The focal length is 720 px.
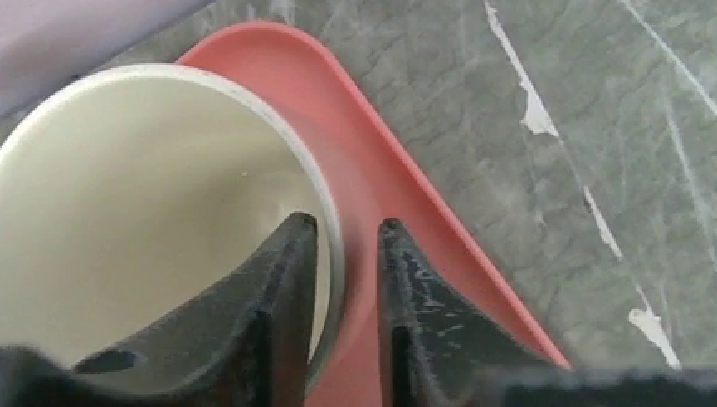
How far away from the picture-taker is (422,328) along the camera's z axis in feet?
0.289

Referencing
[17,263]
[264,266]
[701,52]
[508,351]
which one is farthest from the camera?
[701,52]

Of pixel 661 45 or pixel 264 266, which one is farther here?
pixel 661 45

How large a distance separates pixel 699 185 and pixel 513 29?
77 mm

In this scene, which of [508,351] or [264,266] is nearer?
[508,351]

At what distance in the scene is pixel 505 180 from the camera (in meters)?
0.235

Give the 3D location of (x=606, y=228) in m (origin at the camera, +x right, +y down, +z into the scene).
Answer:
(0.080, 0.008, 0.229)

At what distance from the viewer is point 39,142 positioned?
0.474 ft

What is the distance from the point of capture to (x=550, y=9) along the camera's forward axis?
23.3 centimetres

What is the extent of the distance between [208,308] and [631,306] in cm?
17.0

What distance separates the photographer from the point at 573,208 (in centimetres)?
23.1

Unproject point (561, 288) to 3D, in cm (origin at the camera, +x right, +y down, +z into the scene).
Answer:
(6.6, 2.7, 23.2)

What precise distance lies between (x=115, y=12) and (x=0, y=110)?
0.064 metres

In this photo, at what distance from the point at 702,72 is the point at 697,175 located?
33 mm

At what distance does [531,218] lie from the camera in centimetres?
23.4

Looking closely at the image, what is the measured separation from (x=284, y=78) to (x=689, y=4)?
136 mm

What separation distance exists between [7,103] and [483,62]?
7.06 inches

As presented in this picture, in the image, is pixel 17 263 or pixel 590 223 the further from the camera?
pixel 590 223

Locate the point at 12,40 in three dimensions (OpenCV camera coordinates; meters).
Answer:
(-0.117, -0.055, 0.239)

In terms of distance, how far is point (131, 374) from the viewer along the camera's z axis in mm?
72

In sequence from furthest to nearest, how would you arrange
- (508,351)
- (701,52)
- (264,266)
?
(701,52) > (264,266) > (508,351)

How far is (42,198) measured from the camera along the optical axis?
5.99 inches

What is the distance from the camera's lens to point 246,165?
8.06 inches
